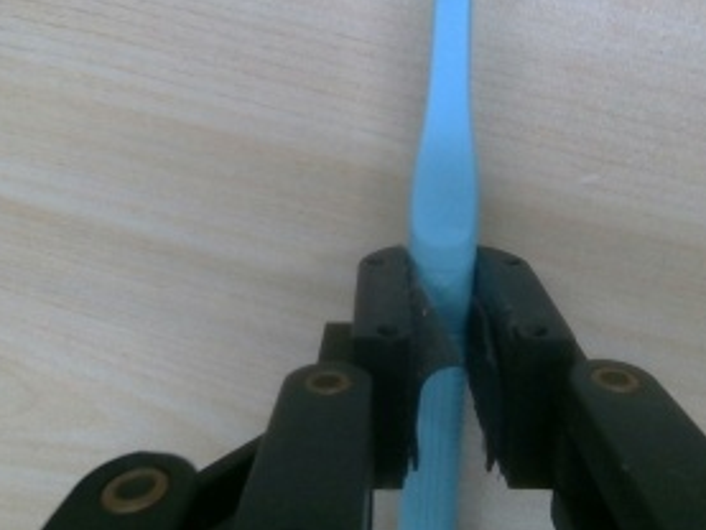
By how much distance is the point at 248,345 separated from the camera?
133 mm

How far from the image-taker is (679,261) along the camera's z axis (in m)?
0.115

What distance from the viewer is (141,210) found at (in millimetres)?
128

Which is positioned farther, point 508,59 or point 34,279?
point 34,279

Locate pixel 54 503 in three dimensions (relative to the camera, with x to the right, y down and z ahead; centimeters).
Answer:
(-7.9, 6.3, 15.2)

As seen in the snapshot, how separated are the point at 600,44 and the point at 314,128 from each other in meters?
0.061

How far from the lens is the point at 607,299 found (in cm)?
12.0

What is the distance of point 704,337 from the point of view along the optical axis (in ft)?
0.390

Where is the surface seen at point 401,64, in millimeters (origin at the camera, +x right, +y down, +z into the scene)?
(10, -41, 113)

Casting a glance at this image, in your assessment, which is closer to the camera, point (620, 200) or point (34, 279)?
point (620, 200)

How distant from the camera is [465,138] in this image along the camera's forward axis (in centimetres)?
8.5

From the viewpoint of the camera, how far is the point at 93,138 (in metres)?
0.125

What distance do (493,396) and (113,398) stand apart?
10.2cm

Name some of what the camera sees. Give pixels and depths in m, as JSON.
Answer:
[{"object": "light blue toothbrush", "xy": [447, 113], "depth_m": 0.085}]

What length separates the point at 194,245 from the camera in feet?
0.422

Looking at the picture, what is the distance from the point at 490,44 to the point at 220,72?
56 millimetres
